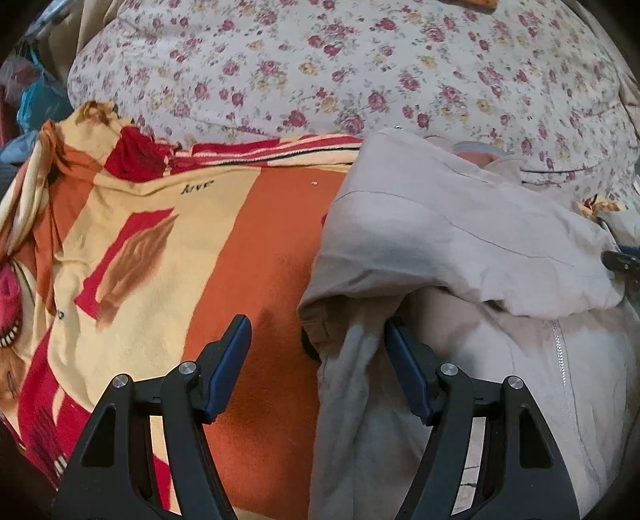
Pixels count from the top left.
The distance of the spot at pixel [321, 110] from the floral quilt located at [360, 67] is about 8.7 cm.
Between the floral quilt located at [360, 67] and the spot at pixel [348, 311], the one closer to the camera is the spot at pixel [348, 311].
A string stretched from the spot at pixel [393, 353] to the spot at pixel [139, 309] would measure 17.2 cm.
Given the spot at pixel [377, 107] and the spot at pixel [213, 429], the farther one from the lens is the spot at pixel [377, 107].
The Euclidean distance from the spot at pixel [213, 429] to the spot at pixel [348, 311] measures 10.3 cm.
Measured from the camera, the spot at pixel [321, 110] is 28.8 cm away.
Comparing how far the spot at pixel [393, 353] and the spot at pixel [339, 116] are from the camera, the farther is the spot at pixel [339, 116].
